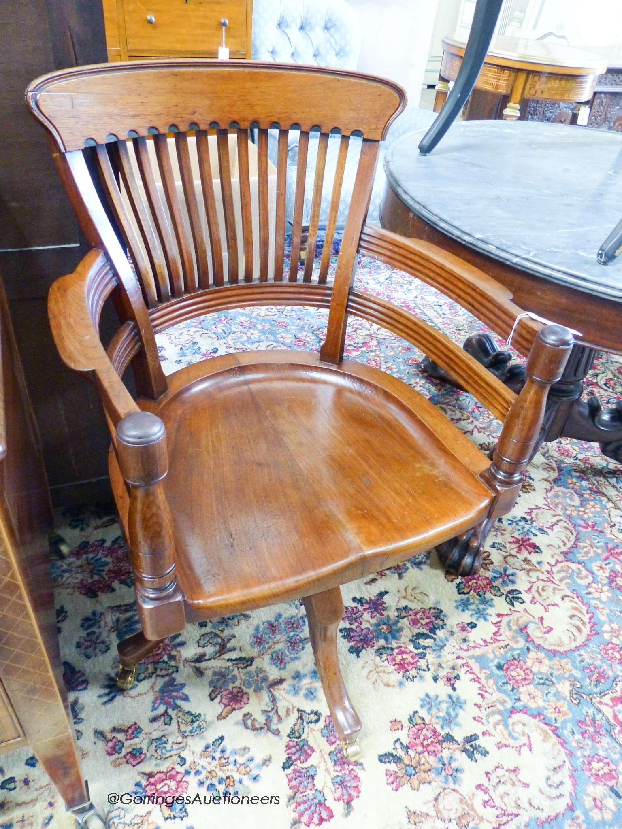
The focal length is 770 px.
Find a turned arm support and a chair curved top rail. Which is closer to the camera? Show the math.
Turned arm support: at (149, 524), depth ≈ 75.7 cm
Chair curved top rail: at (205, 101), depth ≈ 101.9 cm
Depths: 75.7 < 101.9
Closer: turned arm support
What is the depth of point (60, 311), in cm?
84.3
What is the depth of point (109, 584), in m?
1.329
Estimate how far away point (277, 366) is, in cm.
118.7
